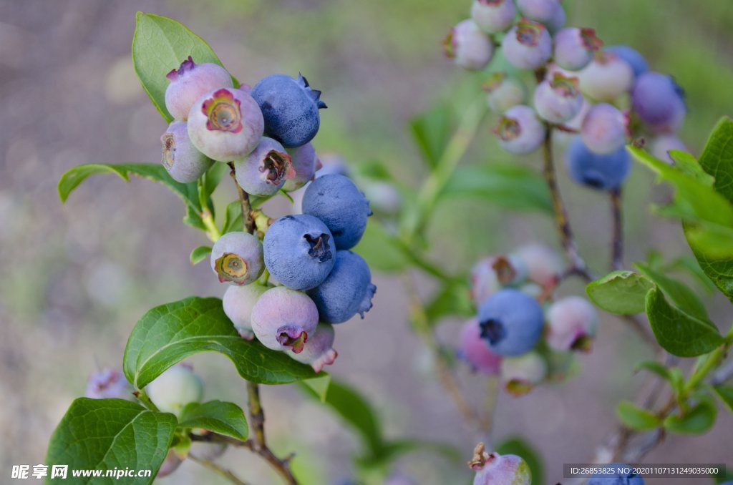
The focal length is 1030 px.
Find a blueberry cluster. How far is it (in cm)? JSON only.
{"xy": [523, 319], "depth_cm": 21.6}
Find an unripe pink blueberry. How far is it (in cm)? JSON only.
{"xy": [225, 124], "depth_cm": 16.3}
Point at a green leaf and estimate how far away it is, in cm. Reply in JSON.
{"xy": [197, 337], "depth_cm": 17.6}
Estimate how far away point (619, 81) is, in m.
0.22
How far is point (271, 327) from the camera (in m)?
0.17
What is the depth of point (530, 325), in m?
0.22
